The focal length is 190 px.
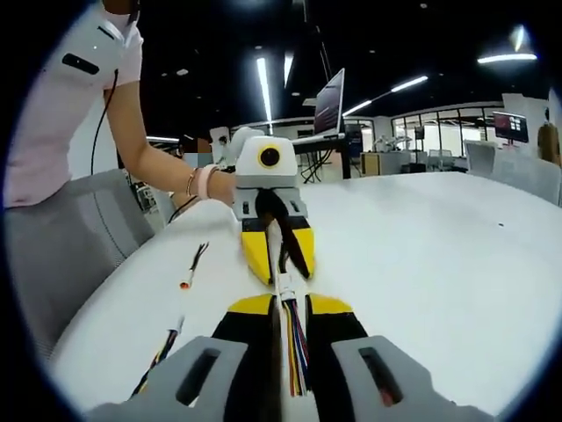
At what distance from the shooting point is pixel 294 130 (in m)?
5.29

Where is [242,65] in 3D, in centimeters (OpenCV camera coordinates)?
(-76.1, -256.7, 238.7)

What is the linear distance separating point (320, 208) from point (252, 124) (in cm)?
580.9

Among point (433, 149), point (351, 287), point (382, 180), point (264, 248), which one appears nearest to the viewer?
point (351, 287)

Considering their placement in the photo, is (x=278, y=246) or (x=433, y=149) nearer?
(x=278, y=246)

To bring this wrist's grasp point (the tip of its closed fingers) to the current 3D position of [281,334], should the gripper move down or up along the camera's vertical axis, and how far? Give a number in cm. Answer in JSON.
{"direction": "down", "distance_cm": 2.1}

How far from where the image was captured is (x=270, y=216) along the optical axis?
241 millimetres

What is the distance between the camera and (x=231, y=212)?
0.39m

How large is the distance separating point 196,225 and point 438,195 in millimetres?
528

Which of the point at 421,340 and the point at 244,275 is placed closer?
the point at 421,340

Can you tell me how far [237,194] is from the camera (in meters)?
0.22

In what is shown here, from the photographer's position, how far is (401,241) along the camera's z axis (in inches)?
7.11

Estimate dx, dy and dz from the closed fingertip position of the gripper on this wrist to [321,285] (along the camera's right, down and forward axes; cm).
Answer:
(1.7, 0.2, 1.3)

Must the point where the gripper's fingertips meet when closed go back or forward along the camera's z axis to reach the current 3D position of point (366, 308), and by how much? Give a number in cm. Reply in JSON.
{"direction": "back", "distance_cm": 2.1}

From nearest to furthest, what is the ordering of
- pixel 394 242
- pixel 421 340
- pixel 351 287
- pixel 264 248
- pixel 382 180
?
pixel 421 340
pixel 351 287
pixel 264 248
pixel 394 242
pixel 382 180

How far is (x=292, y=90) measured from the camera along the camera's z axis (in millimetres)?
3964

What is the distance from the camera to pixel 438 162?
3.59 meters

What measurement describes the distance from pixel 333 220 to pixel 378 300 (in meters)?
0.17

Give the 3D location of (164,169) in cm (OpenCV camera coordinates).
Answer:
(-22.2, -8.1, 27.8)

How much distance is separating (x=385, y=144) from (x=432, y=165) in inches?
60.01

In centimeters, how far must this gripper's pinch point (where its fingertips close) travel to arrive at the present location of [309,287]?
1.4

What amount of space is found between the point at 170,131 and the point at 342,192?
17.735ft

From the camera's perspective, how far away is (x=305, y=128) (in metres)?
5.26

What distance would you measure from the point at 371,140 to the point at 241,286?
6.15 m

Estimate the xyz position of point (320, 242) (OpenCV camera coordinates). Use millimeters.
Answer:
(40, 33, 212)

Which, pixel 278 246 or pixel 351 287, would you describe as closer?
pixel 351 287

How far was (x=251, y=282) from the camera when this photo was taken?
0.507 ft
